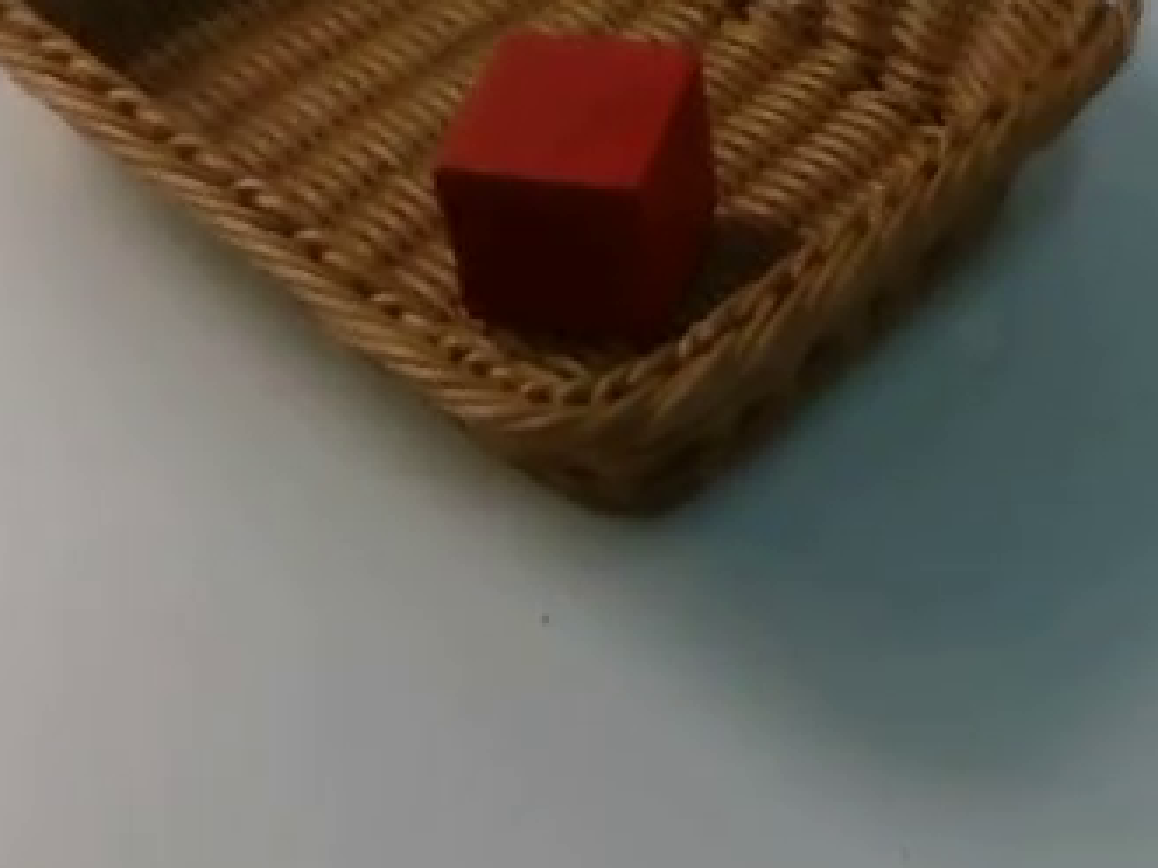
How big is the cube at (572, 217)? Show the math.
True size: about 7.0 cm
Edges: (565, 334), (584, 40)
Size in the image = sqrt((584 - 565)^2 + (334 - 40)^2) = 295 px
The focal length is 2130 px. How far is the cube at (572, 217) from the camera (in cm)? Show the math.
Depth = focal length * true size / size in the image = 2130 * 7.0 / 295 = 50.5 cm
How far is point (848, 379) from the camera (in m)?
0.51
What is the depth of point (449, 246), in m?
0.50
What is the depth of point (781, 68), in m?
0.57
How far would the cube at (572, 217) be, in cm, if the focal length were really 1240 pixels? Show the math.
Depth = focal length * true size / size in the image = 1240 * 7.0 / 295 = 29.4 cm
